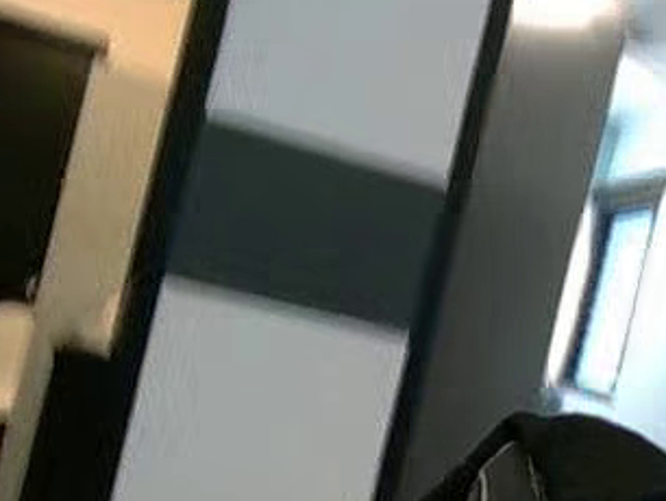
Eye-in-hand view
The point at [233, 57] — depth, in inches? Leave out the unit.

44.4

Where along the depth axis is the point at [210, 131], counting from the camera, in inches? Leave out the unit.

43.7

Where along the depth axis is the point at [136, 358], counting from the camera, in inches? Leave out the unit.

42.6

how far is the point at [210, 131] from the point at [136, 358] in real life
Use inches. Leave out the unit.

11.0

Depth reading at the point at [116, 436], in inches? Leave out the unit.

42.2

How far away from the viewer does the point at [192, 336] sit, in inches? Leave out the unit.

42.5

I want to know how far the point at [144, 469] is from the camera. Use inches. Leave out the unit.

41.9

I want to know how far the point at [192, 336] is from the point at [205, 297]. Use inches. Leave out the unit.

1.9

